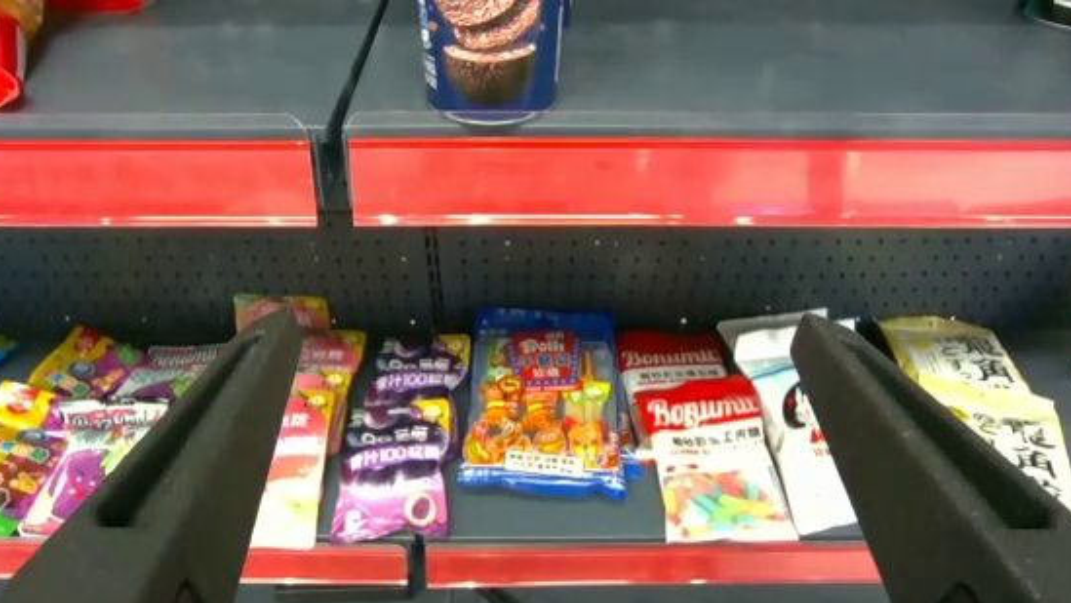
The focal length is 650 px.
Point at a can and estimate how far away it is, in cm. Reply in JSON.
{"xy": [488, 38], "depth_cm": 27.3}
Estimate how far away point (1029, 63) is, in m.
0.349
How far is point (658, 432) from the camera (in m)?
0.648
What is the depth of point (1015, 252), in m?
0.733
